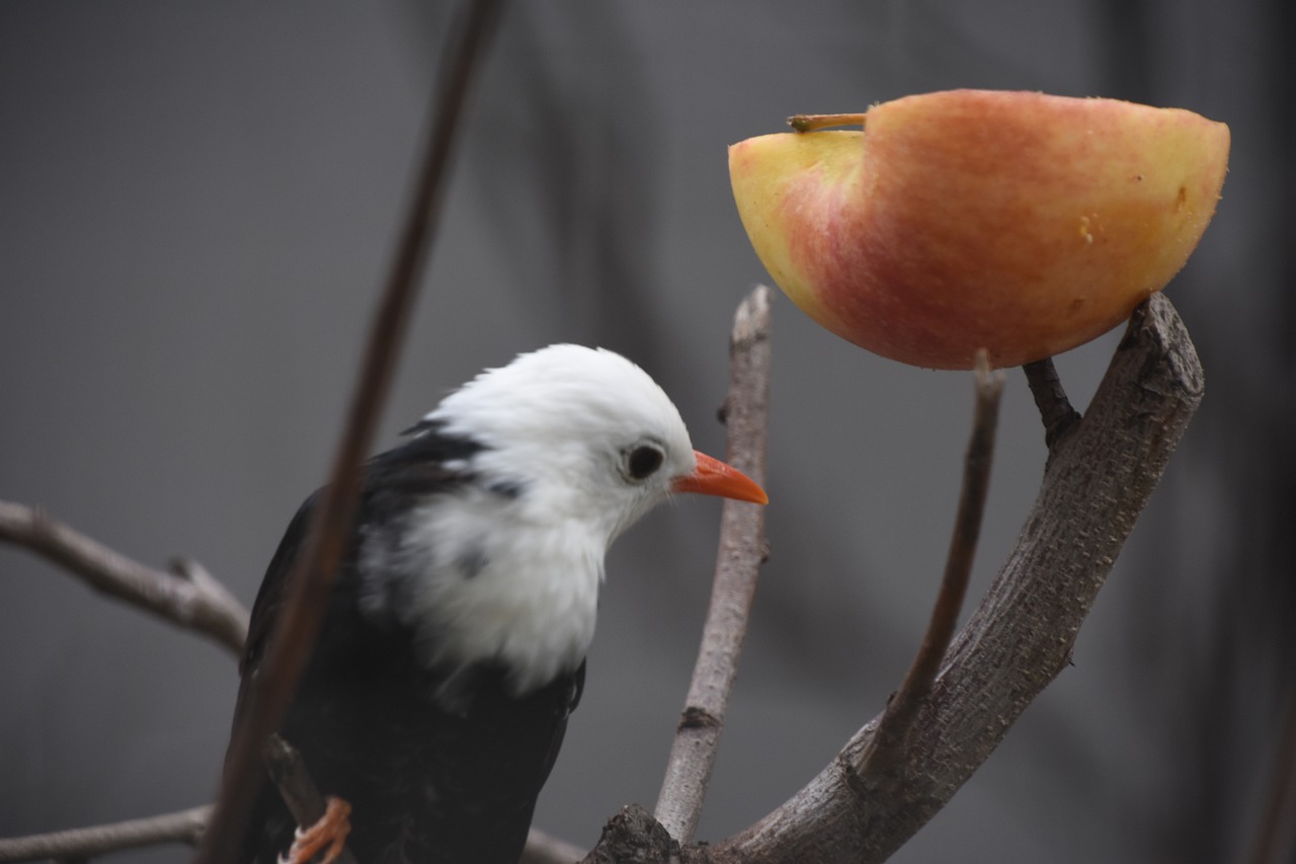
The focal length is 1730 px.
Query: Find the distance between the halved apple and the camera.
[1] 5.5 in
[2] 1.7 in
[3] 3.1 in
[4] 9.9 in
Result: [4]
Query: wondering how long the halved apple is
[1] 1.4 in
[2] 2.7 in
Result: [2]
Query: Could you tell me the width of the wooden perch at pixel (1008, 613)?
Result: 0.6 in.
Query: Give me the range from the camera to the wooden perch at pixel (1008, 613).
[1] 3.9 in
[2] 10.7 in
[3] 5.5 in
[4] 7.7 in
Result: [2]
